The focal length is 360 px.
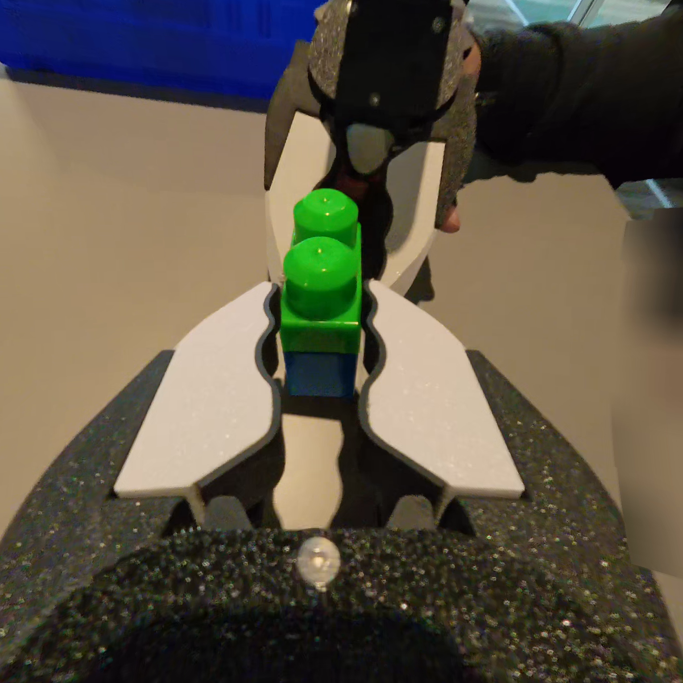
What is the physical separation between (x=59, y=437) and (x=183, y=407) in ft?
0.417

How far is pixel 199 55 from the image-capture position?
0.914 feet

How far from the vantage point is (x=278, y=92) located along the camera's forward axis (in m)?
0.167

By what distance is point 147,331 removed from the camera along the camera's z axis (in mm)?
191

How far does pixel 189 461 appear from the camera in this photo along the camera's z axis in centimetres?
6.7

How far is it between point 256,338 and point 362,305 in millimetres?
48

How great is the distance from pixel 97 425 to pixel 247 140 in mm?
284

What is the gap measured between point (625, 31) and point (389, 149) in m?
0.252

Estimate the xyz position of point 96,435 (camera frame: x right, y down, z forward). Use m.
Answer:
(-0.049, 0.018, 0.070)

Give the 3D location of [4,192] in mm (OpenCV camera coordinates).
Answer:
(-221, -98, 218)

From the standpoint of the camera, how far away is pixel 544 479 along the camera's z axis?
69mm

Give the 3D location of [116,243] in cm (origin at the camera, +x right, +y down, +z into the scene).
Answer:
(-14.1, -6.2, 21.4)

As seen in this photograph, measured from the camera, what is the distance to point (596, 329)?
0.807 feet

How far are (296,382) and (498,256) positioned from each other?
7.48 inches

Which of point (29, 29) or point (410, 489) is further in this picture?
point (29, 29)

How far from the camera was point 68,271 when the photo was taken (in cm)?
19.9

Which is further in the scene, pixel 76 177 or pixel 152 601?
pixel 76 177

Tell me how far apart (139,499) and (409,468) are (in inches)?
1.88

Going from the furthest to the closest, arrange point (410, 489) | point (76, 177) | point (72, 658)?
point (76, 177) > point (410, 489) > point (72, 658)

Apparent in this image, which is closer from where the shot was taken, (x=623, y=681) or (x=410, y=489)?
(x=623, y=681)

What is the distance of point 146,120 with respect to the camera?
27.6 centimetres

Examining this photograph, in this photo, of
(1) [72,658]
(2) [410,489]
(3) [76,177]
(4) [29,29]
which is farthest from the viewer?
(4) [29,29]

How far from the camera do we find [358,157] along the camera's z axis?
19.9cm
